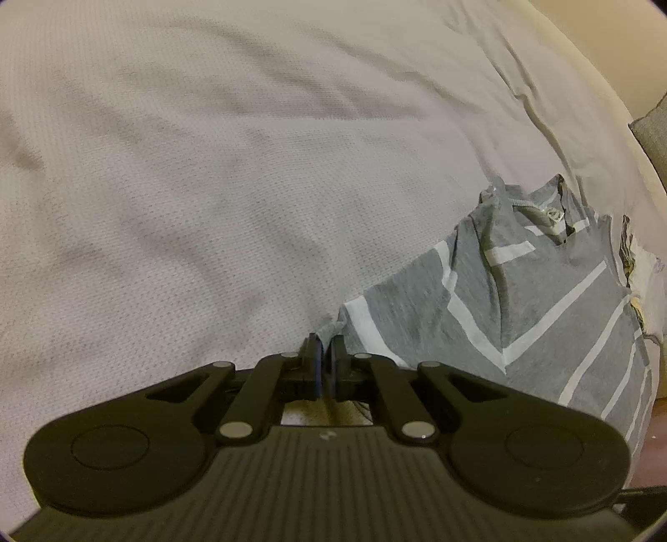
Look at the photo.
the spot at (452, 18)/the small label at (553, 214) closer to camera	small label at (553, 214)
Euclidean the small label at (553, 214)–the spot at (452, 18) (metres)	0.533
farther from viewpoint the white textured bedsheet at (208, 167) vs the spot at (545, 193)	spot at (545, 193)
